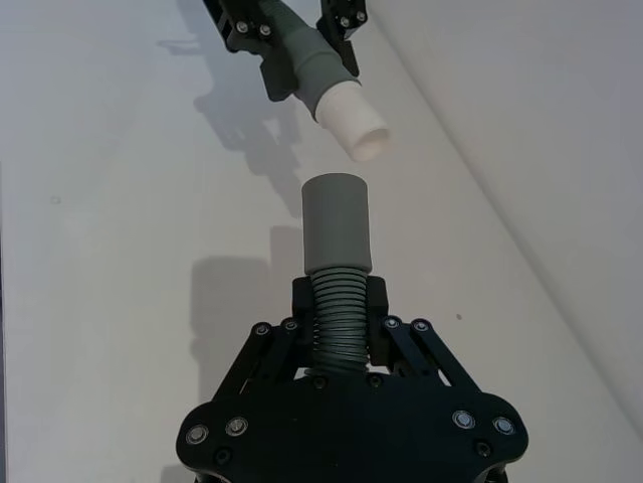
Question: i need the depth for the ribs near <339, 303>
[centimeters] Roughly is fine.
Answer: 16

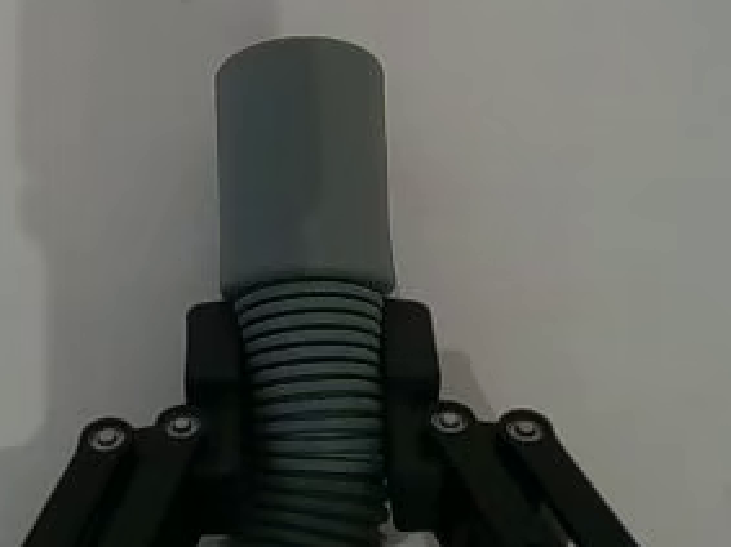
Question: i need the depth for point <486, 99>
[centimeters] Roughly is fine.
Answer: 19

